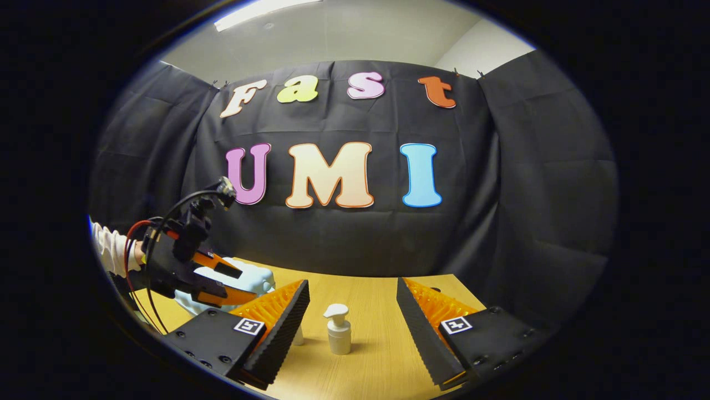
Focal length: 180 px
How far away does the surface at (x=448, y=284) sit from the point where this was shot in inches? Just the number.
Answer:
22.2
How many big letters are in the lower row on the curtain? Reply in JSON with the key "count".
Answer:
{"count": 3}
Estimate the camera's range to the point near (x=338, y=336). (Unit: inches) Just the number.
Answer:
10.0
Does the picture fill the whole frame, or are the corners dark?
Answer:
The corners are dark, because the wide-angle lens gives a rounded view with black around it.
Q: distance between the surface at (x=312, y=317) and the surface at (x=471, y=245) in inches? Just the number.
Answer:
27.7
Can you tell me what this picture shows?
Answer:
A gripper's two jaws reach over a wooden table with a white pump bottle on it, while another robotic gripper is at the left and colourful letters hang on a black curtain behind.
